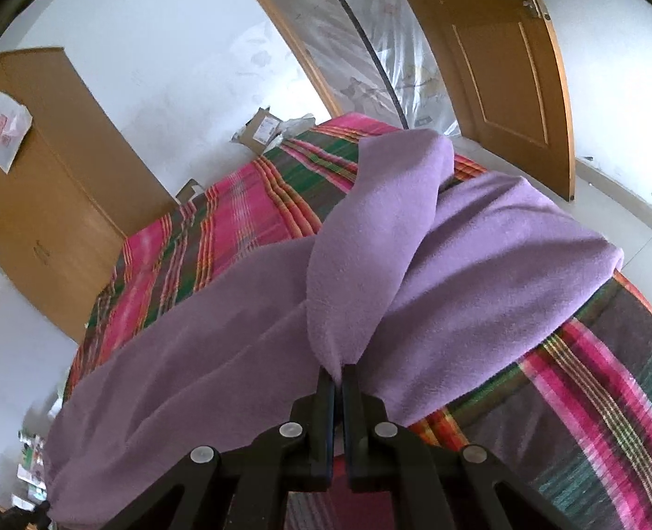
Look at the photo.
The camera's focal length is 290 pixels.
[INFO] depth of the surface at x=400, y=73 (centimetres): 150.3
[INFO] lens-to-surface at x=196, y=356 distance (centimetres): 16.9
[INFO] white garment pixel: Not in frame
